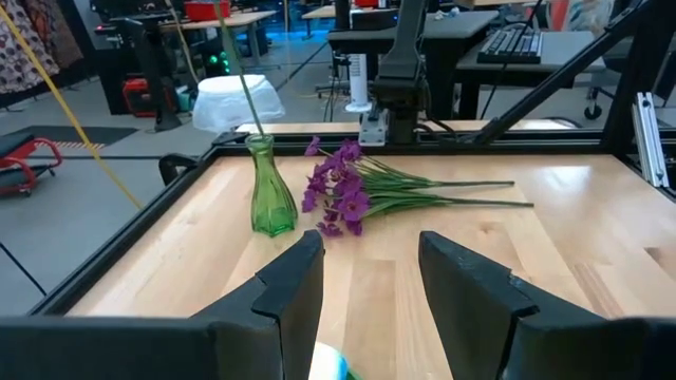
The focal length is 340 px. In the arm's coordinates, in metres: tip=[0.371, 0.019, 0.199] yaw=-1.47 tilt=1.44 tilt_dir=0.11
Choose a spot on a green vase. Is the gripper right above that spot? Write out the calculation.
Green vase: pixel (273, 188)
Where the gripper would land: below the picture
Offset right in the picture ≈ -0.107 m
Offset up in the picture ≈ 0.306 m
Picture right, in the arm's axes = (cos(yaw), sin(yaw)) = (cos(-1.47), sin(-1.47)) = (0.101, -0.995)
Picture up, in the arm's axes = (-sin(yaw), cos(yaw)) = (0.995, 0.101)
Move = offset right × picture right + offset up × picture up = -0.107 × (0.101, -0.995) + 0.306 × (0.995, 0.101) = (0.294, 0.137) m
Target = tip + move = (0.371, 0.019) + (0.294, 0.137) = (0.665, 0.156) m
Length of the move = √(0.294² + 0.137²) = 0.324 m
Lined up (within 0.02 m)? 0.324 ≥ 0.02, so no
